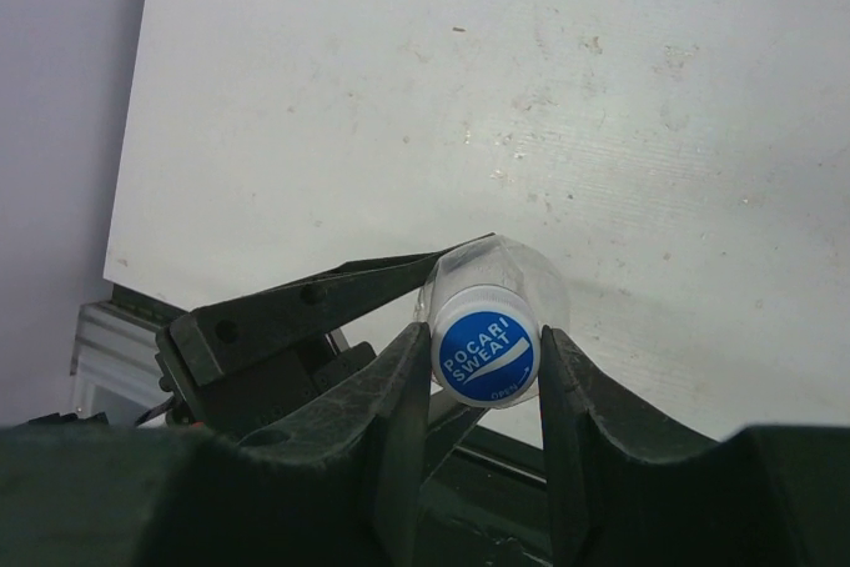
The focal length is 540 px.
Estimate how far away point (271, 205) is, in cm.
56.6
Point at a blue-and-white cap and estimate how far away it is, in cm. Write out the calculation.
Position in the image: (484, 326)
Endpoints: (486, 285), (486, 406)
Size in pixels = 406 - 285 = 121 px
Real size ~ 3.3 cm
Distance from the camera = focal length * real size / size in pixels = 540 * 3.3 / 121 = 14.7 cm
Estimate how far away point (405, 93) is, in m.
0.512
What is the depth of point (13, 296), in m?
0.579
